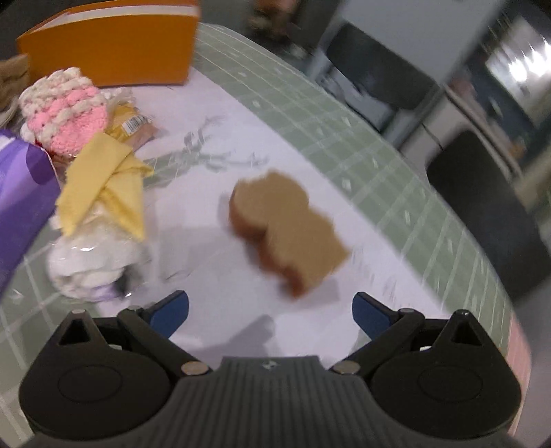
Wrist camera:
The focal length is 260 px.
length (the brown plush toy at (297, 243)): 0.11 metres.
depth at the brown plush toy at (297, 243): 0.22 metres.
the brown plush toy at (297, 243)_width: 0.06 metres.
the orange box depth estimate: 0.24 metres.
